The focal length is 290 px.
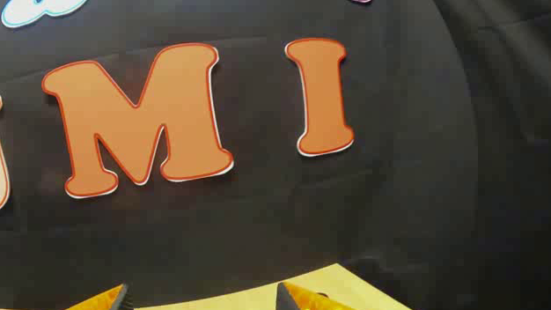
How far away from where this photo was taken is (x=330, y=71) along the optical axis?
651mm

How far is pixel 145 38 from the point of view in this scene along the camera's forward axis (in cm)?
49.8

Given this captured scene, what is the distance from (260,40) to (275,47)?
0.123ft

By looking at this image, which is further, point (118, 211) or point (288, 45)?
point (288, 45)

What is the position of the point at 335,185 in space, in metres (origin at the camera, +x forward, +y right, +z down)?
(0.701, 0.155, 0.084)

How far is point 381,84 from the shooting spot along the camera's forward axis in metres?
0.733

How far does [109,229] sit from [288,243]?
0.429 meters

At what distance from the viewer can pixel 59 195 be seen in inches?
18.19

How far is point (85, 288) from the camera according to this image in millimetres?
507

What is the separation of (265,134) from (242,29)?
0.271 meters

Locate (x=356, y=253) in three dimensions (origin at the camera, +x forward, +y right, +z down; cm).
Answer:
(77.4, 25.8, 31.9)

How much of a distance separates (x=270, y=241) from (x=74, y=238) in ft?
1.536

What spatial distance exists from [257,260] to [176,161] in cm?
34.2

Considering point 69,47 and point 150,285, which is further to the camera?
point 150,285

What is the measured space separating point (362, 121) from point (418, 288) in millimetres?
551

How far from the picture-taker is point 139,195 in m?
0.526

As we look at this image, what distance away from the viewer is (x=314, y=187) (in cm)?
67.6

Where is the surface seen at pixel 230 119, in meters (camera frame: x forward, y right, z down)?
(0.575, -0.092, -0.084)

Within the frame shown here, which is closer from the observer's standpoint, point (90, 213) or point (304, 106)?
point (90, 213)

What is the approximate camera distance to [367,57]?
70.7 centimetres

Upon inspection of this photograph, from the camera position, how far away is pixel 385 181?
77.1cm
